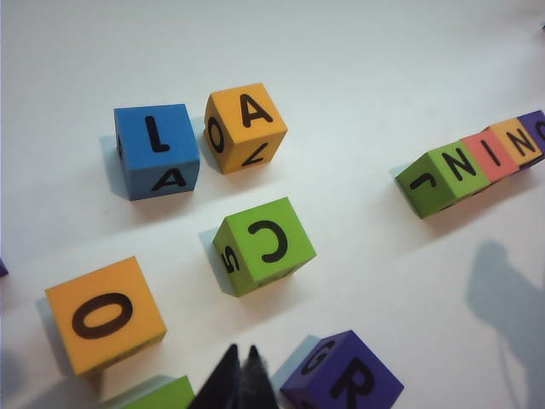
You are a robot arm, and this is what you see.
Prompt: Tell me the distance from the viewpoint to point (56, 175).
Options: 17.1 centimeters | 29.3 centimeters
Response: 29.3 centimeters

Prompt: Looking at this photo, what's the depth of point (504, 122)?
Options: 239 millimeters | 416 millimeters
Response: 416 millimeters

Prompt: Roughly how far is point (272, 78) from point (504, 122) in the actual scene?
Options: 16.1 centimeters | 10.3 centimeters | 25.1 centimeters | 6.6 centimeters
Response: 25.1 centimeters

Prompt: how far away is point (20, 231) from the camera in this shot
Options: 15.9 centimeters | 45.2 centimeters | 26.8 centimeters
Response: 26.8 centimeters

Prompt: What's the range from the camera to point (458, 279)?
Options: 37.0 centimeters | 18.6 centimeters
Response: 37.0 centimeters

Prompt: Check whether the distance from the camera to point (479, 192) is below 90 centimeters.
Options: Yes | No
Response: Yes

